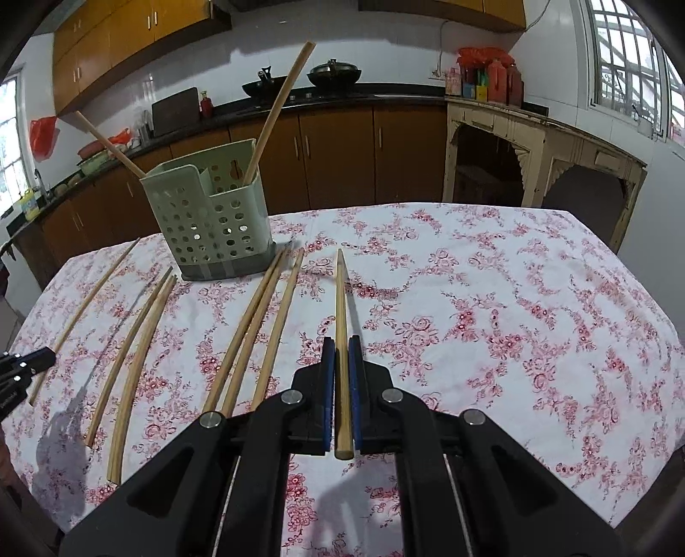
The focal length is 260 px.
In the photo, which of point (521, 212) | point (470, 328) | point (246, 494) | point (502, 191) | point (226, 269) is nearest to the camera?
point (246, 494)

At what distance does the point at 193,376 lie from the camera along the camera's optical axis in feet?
0.650

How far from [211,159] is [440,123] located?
4.469 feet

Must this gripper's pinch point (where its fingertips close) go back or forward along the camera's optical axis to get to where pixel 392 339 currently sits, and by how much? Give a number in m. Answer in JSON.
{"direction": "forward", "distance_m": 0.093}

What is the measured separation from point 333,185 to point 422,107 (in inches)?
26.47

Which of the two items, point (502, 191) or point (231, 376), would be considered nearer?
point (231, 376)

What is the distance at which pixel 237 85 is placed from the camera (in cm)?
139.6

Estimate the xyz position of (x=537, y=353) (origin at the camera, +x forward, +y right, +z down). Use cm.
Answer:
(19.1, 18.2, 7.0)

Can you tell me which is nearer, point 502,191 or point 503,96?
point 502,191

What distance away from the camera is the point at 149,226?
4.727 ft

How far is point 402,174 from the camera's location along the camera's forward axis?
140.2cm

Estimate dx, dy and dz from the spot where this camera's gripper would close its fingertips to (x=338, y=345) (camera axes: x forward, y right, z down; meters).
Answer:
(0.002, -0.003, -0.002)

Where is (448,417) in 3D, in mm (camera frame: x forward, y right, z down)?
(72, 34, 45)

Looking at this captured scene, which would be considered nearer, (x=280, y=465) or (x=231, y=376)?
(x=280, y=465)

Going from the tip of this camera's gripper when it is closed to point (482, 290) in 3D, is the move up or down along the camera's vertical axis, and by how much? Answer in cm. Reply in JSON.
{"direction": "up", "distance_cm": 2.3}

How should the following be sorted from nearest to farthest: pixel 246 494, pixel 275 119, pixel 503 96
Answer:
1. pixel 246 494
2. pixel 275 119
3. pixel 503 96

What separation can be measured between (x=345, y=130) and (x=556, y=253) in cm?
121.3

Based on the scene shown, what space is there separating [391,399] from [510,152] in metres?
1.643

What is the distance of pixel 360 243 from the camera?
34.0 cm

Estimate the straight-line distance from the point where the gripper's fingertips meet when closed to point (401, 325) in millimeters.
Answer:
117

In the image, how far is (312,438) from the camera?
0.065 metres

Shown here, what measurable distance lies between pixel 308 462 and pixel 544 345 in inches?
9.10

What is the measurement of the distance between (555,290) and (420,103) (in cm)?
129.2

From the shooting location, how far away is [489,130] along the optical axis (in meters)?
0.797

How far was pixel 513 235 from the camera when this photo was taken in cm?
34.4

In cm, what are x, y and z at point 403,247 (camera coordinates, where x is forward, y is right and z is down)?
(32.9, 7.7, -4.0)

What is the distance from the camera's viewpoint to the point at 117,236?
1445 millimetres
